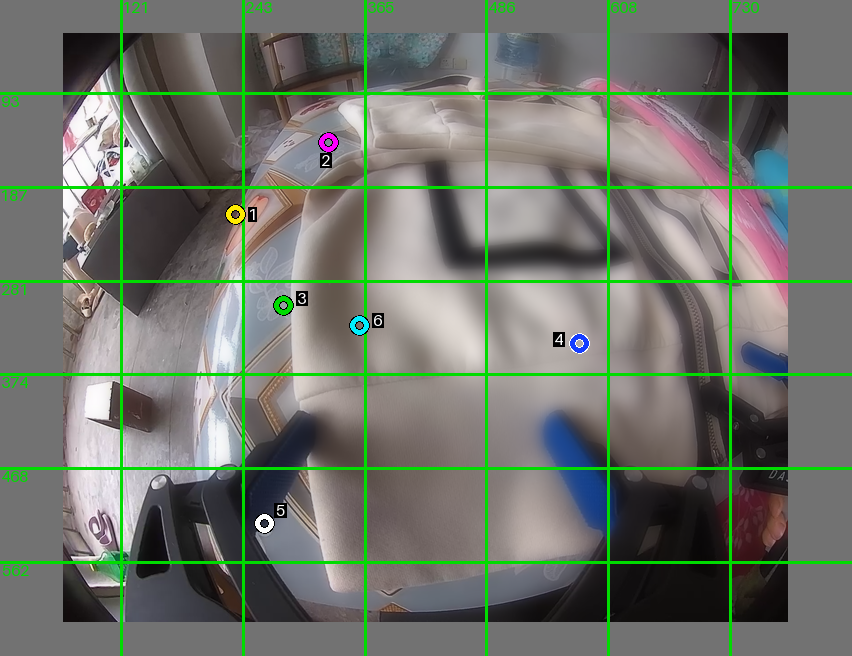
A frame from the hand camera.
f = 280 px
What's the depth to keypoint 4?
10.9 centimeters.
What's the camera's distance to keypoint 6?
12.4 centimeters.
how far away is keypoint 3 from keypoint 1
116.6 centimeters.
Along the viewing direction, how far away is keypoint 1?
89.9 centimeters.
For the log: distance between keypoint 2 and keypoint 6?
24.2 centimeters.
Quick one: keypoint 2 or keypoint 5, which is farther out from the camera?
Keypoint 2.
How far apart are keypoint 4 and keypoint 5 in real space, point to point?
13.8 centimeters.
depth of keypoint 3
14.5 centimeters.
